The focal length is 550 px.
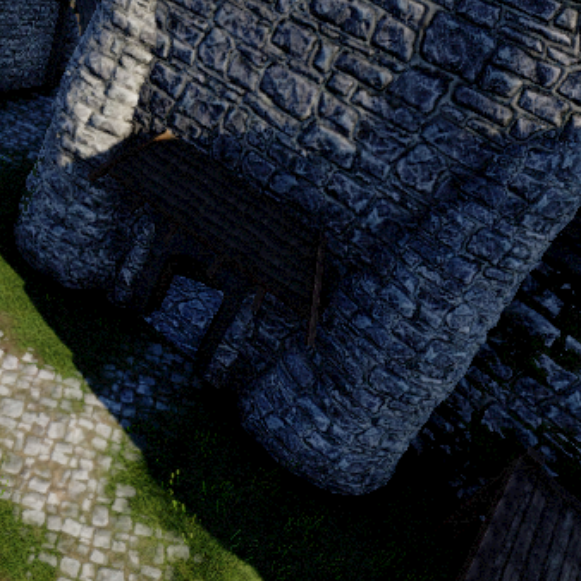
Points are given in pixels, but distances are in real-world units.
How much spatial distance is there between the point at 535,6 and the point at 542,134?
6.51 feet

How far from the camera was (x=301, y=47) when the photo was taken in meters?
10.1

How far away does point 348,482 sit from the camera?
43.0 ft

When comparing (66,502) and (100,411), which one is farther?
(100,411)

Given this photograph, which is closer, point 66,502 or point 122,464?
point 66,502

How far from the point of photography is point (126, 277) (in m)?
14.2

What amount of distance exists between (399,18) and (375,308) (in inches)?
211

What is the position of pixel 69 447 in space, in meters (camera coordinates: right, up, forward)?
(-4.62, -3.23, 11.37)

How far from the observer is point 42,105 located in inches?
810

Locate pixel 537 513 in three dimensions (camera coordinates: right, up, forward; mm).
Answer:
(4166, -3778, 11290)

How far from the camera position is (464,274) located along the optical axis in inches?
410

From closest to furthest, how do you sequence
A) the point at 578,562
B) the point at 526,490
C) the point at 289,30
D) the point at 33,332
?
the point at 289,30 → the point at 578,562 → the point at 526,490 → the point at 33,332

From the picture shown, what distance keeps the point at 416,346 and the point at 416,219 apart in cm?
236

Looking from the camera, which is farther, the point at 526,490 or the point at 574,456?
the point at 574,456

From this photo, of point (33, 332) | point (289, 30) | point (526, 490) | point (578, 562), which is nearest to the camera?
point (289, 30)

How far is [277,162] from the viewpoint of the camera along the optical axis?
11.3 m

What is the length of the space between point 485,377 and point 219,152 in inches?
307

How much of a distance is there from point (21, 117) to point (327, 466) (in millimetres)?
16463

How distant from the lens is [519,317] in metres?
12.8

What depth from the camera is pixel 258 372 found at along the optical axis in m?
13.9

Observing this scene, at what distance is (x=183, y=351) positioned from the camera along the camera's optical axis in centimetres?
1475

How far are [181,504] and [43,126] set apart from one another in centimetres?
1516

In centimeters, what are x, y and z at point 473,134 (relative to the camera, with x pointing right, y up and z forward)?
(303, 269, 970)
